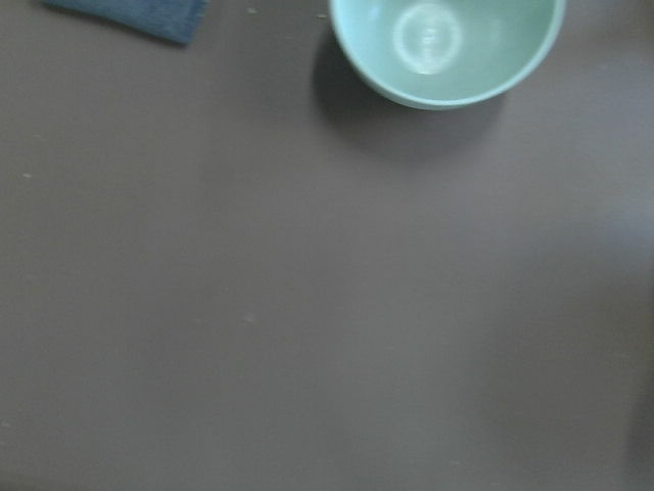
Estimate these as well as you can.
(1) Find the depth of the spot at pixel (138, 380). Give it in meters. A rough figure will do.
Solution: Around 0.33 m.
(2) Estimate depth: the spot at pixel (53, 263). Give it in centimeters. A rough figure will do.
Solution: Around 33 cm.
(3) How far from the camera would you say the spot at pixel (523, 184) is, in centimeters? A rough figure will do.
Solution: Around 33 cm.
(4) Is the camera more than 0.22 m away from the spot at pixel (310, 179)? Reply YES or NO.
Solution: YES.
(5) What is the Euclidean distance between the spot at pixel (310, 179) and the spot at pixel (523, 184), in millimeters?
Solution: Around 148 mm.
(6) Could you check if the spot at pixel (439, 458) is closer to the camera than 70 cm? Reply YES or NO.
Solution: YES.
